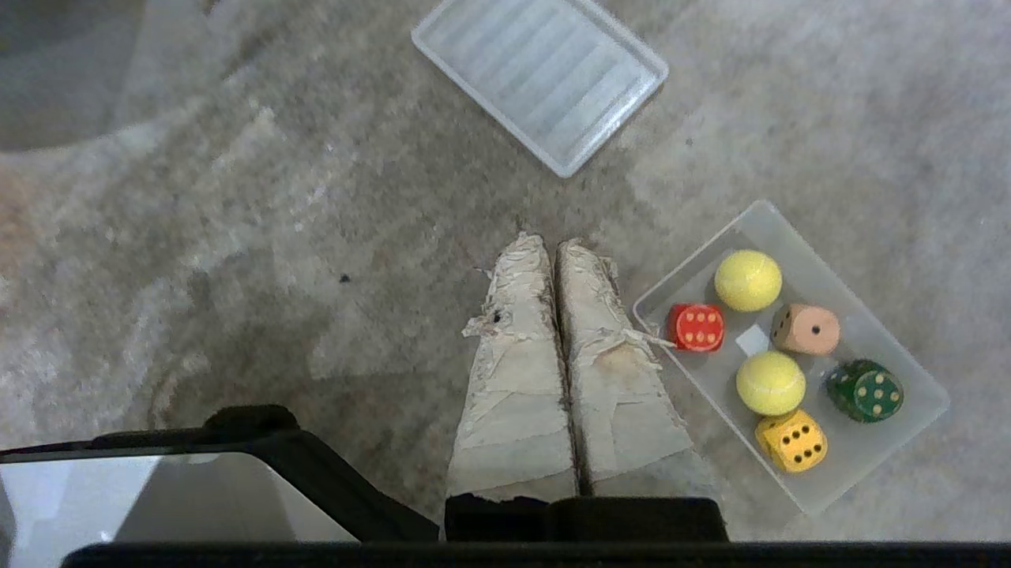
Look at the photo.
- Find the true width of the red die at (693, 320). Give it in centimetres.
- I'd estimate 5.4 centimetres.
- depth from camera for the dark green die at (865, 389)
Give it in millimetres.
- Maybe 491 millimetres.
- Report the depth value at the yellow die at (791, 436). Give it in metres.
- Approximately 0.494 metres.
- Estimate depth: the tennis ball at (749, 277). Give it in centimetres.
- 50.1 centimetres.
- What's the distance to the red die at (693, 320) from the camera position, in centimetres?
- Roughly 51.0 centimetres.
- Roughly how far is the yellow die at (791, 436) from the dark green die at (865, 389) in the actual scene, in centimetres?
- I get 8.5 centimetres.
